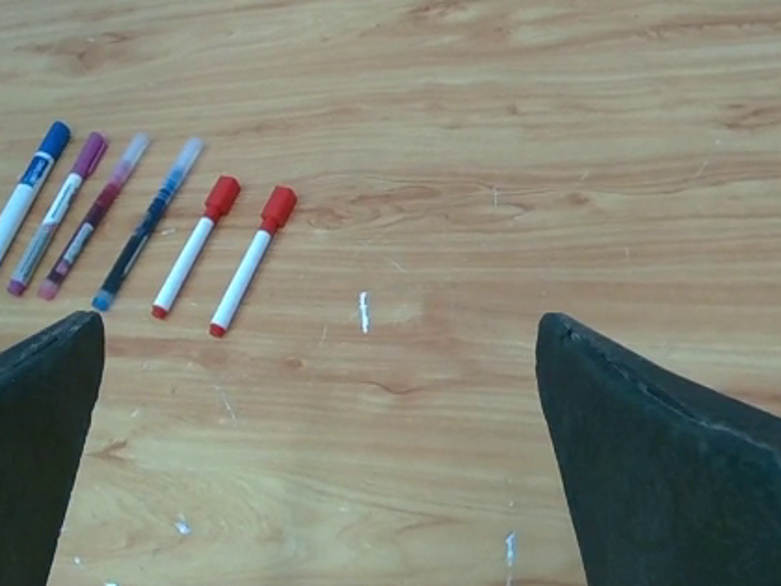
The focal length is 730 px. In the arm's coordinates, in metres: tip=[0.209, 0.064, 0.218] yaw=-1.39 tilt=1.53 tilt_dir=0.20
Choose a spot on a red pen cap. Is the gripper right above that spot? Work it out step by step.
Red pen cap: at (224, 192)
Going straight down, the gripper lands at: (442, 571)
Offset right in the image ≈ -0.118 m
Offset up in the image ≈ 0.236 m
Image right, in the arm's axes = (cos(yaw), sin(yaw)) = (cos(-1.39), sin(-1.39)) = (0.180, -0.984)
Image up, in the arm's axes = (-sin(yaw), cos(yaw)) = (0.984, 0.180)
Move = offset right * image right + offset up * image up = -0.118 * (0.180, -0.984) + 0.236 * (0.984, 0.180) = (0.211, 0.159) m
New position = tip + move = (0.209, 0.064) + (0.211, 0.159) = (0.420, 0.223) m
Distance to move = sqrt(0.211^2 + 0.159^2) = 0.264 m
Lined up (within 0.02 m)? 0.264 >= 0.02, so no
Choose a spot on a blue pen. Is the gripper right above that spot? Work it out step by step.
Blue pen: at (103, 298)
Going straight down, the gripper lands at: (442, 571)
Offset right in the image ≈ -0.197 m
Offset up in the image ≈ 0.170 m
Image right, in the arm's axes = (cos(yaw), sin(yaw)) = (cos(-1.39), sin(-1.39)) = (0.180, -0.984)
Image up, in the arm's axes = (-sin(yaw), cos(yaw)) = (0.984, 0.180)
Move = offset right * image right + offset up * image up = -0.197 * (0.180, -0.984) + 0.170 * (0.984, 0.180) = (0.132, 0.224) m
New position = tip + move = (0.209, 0.064) + (0.132, 0.224) = (0.341, 0.288) m
Distance to move = sqrt(0.132^2 + 0.224^2) = 0.260 m
Lined up (within 0.02 m)? 0.260 >= 0.02, so no
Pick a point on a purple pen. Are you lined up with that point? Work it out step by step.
Purple pen: at (140, 140)
Going straight down, the gripper lands at: (442, 571)
Offset right in the image ≈ -0.194 m
Offset up in the image ≈ 0.308 m
Image right, in the arm's axes = (cos(yaw), sin(yaw)) = (cos(-1.39), sin(-1.39)) = (0.180, -0.984)
Image up, in the arm's axes = (-sin(yaw), cos(yaw)) = (0.984, 0.180)
Move = offset right * image right + offset up * image up = -0.194 * (0.180, -0.984) + 0.308 * (0.984, 0.180) = (0.268, 0.246) m
New position = tip + move = (0.209, 0.064) + (0.268, 0.246) = (0.477, 0.310) m
Distance to move = sqrt(0.268^2 + 0.246^2) = 0.364 m
Lined up (within 0.02 m)? 0.364 >= 0.02, so no
